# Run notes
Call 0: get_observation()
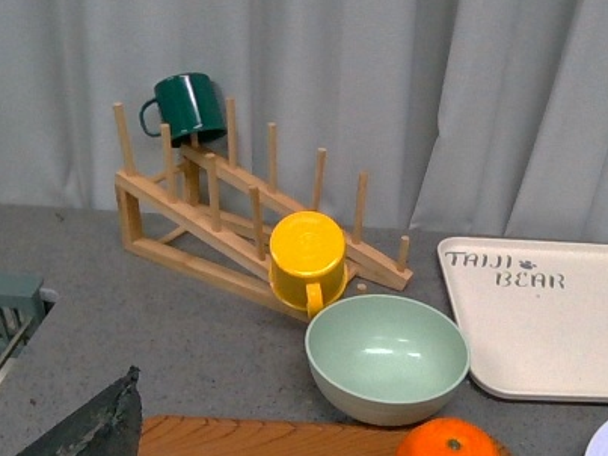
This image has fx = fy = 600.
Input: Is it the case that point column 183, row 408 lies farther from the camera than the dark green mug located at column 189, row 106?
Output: No
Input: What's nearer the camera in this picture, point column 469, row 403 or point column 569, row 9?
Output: Point column 469, row 403
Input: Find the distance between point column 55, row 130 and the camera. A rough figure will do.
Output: 78 cm
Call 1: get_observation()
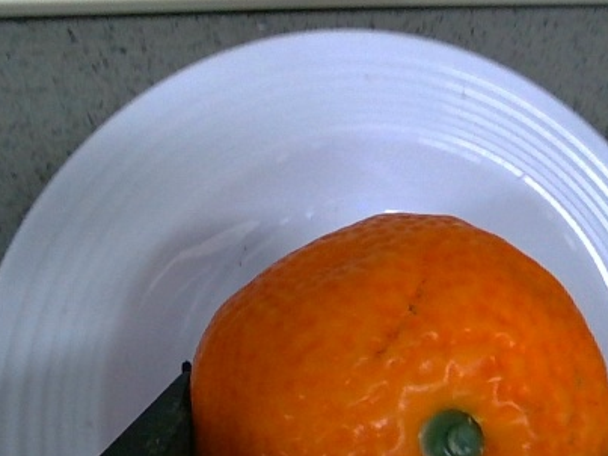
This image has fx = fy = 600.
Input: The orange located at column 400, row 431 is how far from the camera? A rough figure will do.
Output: 7 cm
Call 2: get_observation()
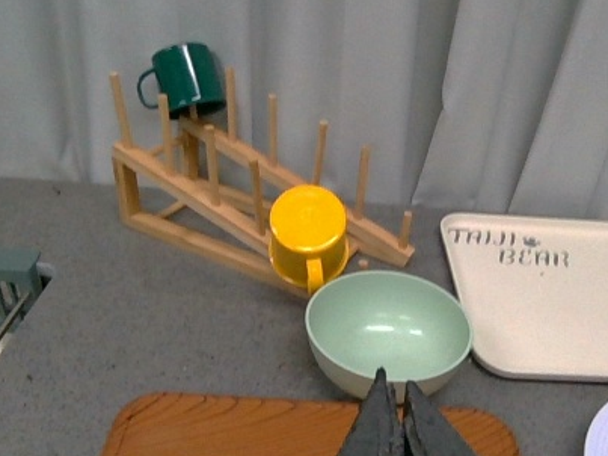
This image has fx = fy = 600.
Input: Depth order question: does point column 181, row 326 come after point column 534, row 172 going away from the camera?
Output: No
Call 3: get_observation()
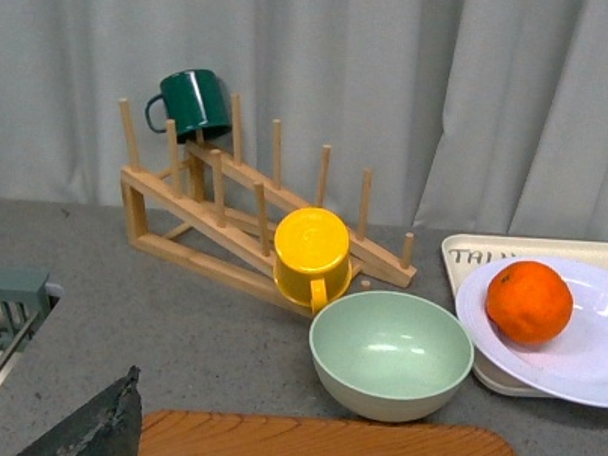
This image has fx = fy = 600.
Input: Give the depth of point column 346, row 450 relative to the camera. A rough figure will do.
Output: 44 cm
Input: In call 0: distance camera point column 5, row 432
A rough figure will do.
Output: 47 cm
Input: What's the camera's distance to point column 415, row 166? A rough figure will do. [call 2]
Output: 76 cm
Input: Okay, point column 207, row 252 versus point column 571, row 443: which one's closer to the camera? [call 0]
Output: Point column 571, row 443
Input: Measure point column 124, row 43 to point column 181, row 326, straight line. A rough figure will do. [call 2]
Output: 35 cm
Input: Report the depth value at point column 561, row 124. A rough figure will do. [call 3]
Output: 70 cm
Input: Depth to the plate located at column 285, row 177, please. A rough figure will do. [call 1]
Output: 18 cm
